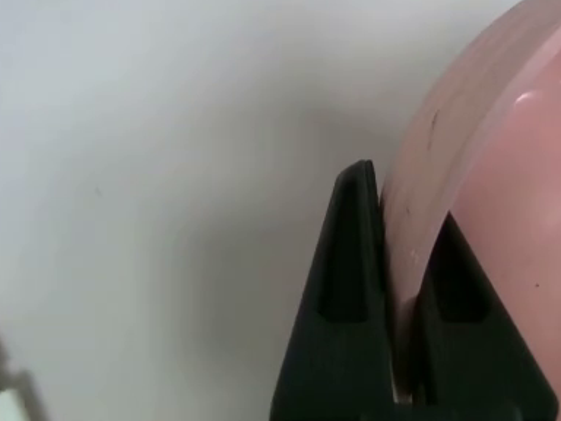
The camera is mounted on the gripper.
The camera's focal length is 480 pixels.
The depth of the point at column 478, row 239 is 14.3 cm.
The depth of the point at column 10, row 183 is 17.7 cm.
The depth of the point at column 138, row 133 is 18.8 cm.
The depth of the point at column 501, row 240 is 14.4 cm.
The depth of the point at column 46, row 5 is 19.0 cm.
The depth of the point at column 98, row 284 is 17.6 cm.
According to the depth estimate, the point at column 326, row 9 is 21.4 cm from the camera.
